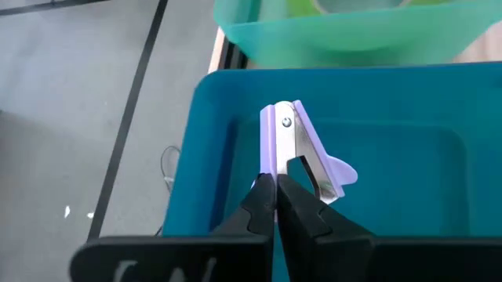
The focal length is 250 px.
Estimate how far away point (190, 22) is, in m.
1.448
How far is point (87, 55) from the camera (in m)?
1.641
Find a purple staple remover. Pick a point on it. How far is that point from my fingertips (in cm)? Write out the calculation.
Where the fingertips would meet: pixel (276, 188), depth ≈ 11.0 cm
Purple staple remover: pixel (290, 141), depth ≈ 11.6 cm
Forward = object depth − fingertip depth = 11.6 − 11.0 = 0.6 cm
Right of the fingertips ≈ 0.7 cm
Down from the fingertips ≈ -2.0 cm
Distance = √(forward² + right² + down²) = √(0.6² + 0.7² + (-2.0)²) = 2.2 cm
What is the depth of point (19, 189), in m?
1.486
